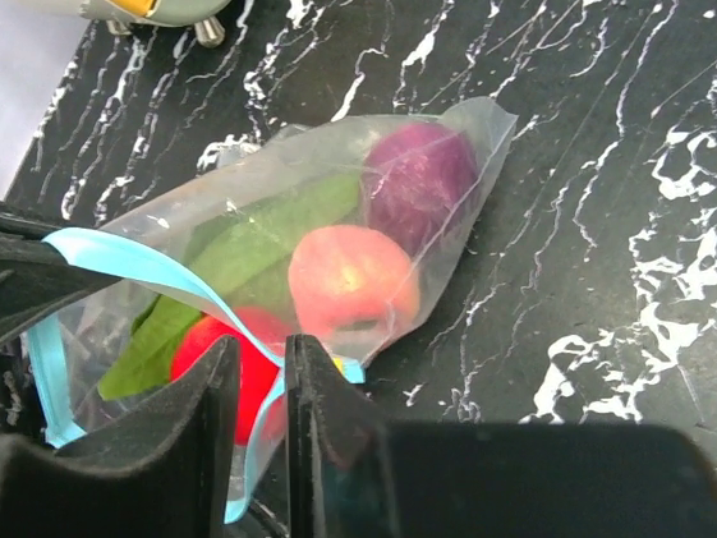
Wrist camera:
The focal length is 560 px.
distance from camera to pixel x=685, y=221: 33 centimeters
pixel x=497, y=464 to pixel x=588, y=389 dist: 32 centimeters
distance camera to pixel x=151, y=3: 39 centimeters
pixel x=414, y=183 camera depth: 31 centimeters
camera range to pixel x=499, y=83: 38 centimeters
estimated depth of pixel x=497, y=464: 3 centimeters
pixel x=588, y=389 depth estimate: 33 centimeters
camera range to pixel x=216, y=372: 11 centimeters
